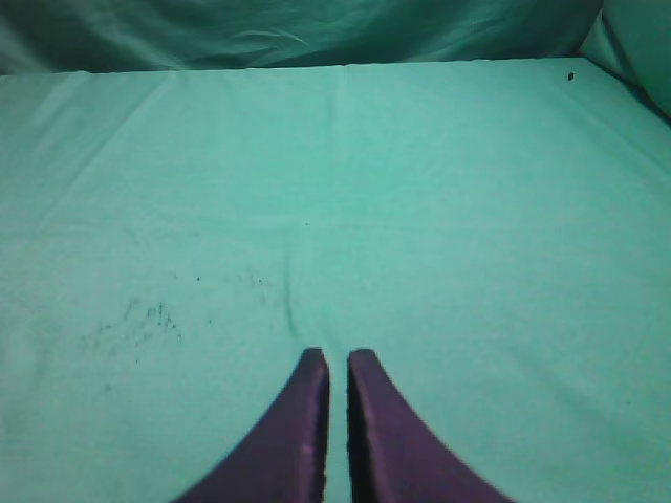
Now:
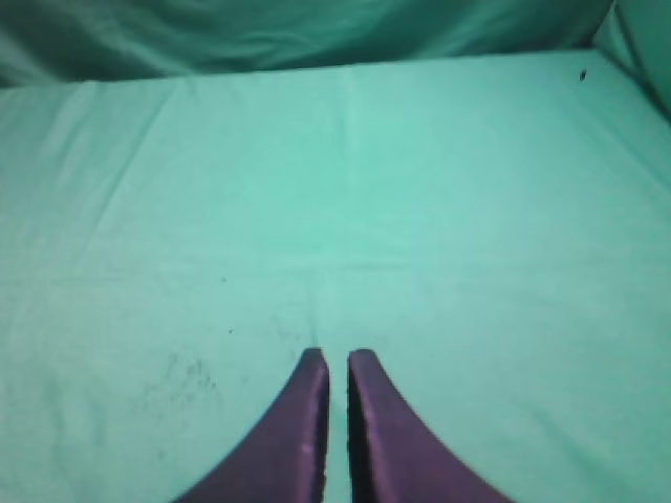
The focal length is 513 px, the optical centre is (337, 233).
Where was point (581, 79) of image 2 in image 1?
[569, 79]
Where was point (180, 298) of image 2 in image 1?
[148, 248]
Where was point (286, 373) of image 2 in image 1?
[254, 316]
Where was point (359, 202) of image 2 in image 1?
[343, 172]
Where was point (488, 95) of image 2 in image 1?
[477, 90]
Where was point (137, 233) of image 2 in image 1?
[111, 192]
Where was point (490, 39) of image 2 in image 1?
[480, 46]
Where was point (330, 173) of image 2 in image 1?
[316, 148]
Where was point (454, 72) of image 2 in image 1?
[445, 72]
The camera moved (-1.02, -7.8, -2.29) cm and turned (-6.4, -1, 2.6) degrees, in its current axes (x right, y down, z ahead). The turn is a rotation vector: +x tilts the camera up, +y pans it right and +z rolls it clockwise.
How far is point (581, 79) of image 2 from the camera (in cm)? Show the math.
In image 1: (569, 79)
Lens distortion: small
Corrected for the turn = (569, 79) rotated by (6.4, 1, -2.6) degrees = (581, 1)
Disparity in y = 1 - 79 = -78 px
Pixels from centre = 1 - 233 = -232 px
Depth = (focal length · move down - pixels from centre · move ahead) / disparity = (513 · (-7.8) - (-232) · (-2.29)) / (-78) = (-4001.4 - 531.28) / (-78) = -4532.68 / (-78) = 58.1 cm
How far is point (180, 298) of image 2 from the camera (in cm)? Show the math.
In image 1: (148, 248)
Lens distortion: small
Corrected for the turn = (148, 248) rotated by (6.4, 1, -2.6) degrees = (157, 199)
Disparity in y = 199 - 298 = -99 px
Pixels from centre = 199 - 233 = -34 px
Depth = (focal length · move down - pixels from centre · move ahead) / disparity = (513 · (-7.8) - (-34) · (-2.29)) / (-99) = (-4001.4 - 77.86) / (-99) = -4079.26 / (-99) = 41.2 cm
